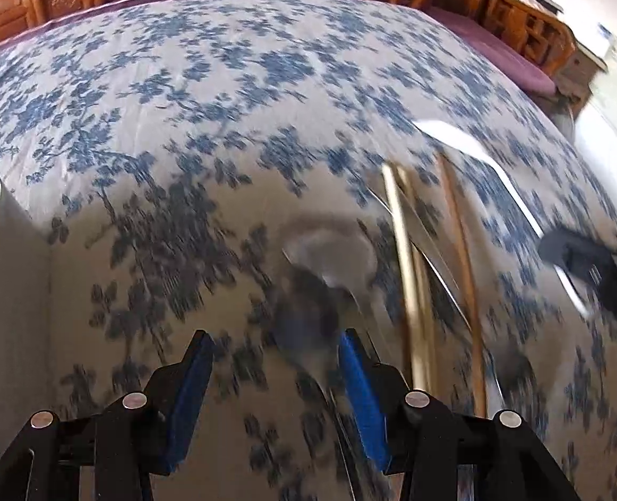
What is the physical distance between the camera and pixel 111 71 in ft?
0.744

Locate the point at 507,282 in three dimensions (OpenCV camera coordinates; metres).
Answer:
(0.121, 0.019, 0.170)

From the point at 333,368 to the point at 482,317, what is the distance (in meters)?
0.087

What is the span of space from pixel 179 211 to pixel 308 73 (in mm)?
175

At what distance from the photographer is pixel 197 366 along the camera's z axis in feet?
0.307

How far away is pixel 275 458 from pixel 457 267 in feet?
0.435

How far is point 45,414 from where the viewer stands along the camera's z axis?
0.056 meters

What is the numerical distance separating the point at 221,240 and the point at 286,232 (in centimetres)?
3.2

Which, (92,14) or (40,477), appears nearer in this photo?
(40,477)

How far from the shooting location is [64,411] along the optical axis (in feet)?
0.320

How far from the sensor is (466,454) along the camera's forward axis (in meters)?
0.064

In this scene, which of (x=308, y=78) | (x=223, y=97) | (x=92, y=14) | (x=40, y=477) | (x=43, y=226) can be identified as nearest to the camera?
(x=40, y=477)

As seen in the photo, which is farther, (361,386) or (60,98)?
(60,98)

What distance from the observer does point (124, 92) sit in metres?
0.210

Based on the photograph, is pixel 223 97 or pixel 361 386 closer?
pixel 361 386

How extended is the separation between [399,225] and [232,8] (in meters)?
0.379

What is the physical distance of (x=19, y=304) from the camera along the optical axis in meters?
0.090

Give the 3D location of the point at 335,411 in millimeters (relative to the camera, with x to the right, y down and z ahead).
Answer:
(12, 65, 122)

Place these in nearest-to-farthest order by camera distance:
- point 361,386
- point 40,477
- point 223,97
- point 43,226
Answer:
1. point 40,477
2. point 361,386
3. point 43,226
4. point 223,97

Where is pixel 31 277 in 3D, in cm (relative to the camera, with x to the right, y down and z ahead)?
(-12.2, 1.2, 10.6)

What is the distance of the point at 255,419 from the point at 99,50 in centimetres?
37.6

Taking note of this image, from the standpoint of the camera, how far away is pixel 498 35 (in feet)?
3.061

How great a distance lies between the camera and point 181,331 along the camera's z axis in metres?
0.128
